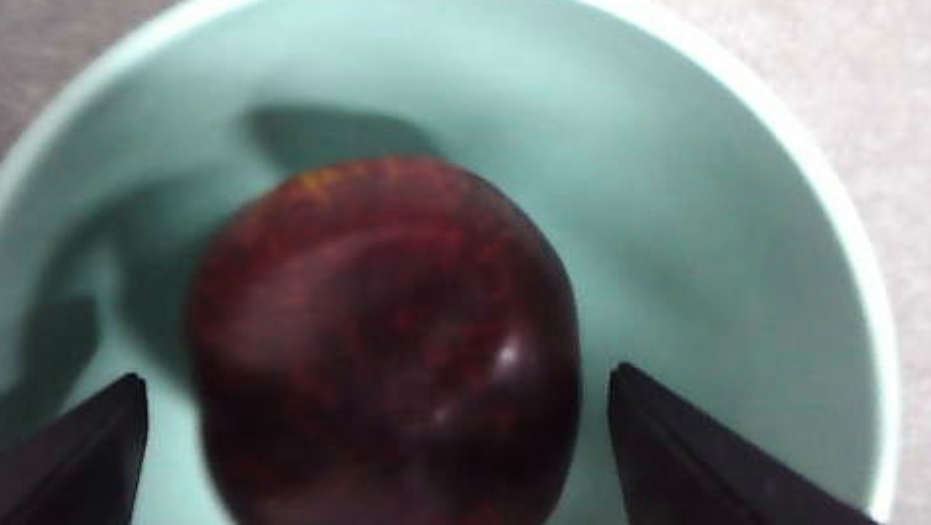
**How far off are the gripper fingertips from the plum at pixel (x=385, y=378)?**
About 1.8 centimeters from the plum at pixel (x=385, y=378).

